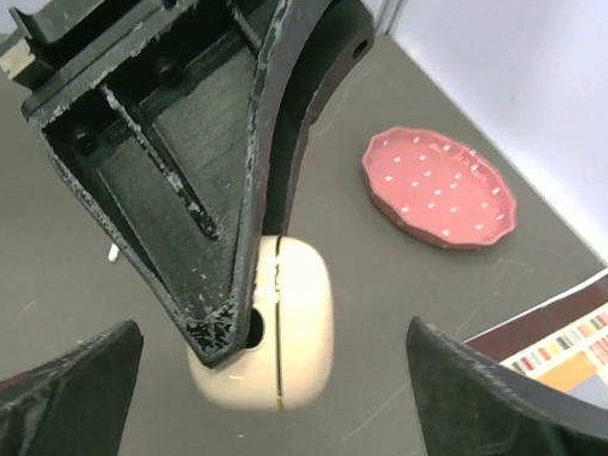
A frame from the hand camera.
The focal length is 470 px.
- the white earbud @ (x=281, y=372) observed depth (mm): 136
